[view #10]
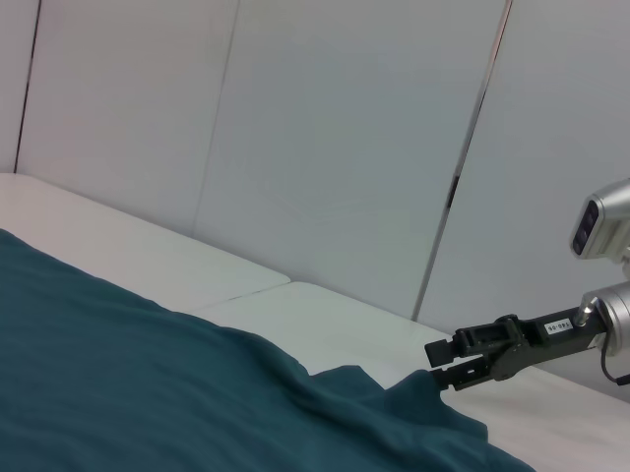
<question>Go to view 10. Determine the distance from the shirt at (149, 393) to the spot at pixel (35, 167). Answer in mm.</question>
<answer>Looks like 775 mm.</answer>
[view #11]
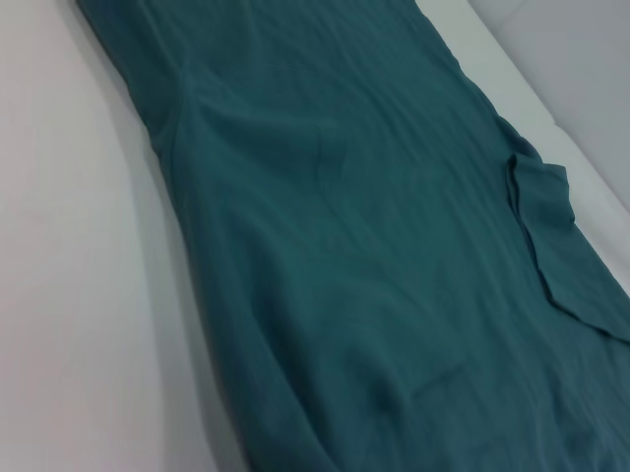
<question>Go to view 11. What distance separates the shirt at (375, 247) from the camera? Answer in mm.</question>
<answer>326 mm.</answer>
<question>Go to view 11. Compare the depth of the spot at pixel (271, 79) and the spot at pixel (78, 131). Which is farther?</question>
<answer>The spot at pixel (271, 79) is further away.</answer>
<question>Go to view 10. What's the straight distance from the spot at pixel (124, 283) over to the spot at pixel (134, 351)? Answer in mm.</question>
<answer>It comes to 180 mm.</answer>
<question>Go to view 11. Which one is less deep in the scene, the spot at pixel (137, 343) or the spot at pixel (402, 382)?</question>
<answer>Going with the spot at pixel (137, 343).</answer>
